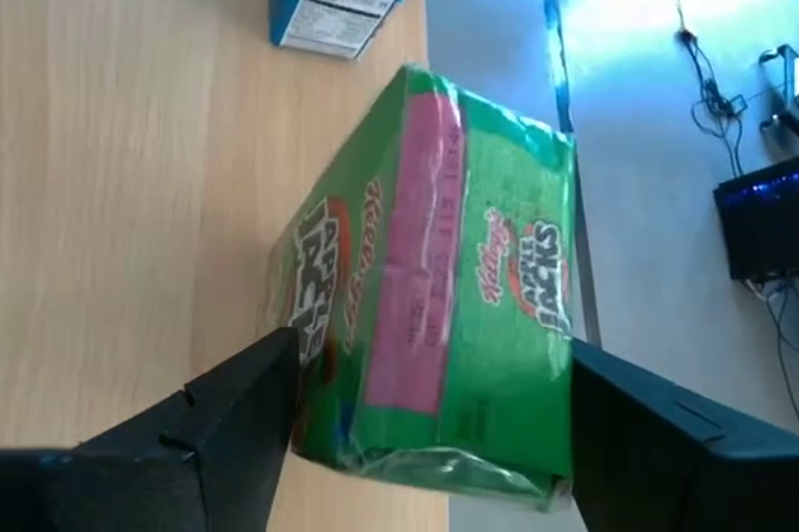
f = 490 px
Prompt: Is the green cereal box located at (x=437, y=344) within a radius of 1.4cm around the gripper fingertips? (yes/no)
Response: no

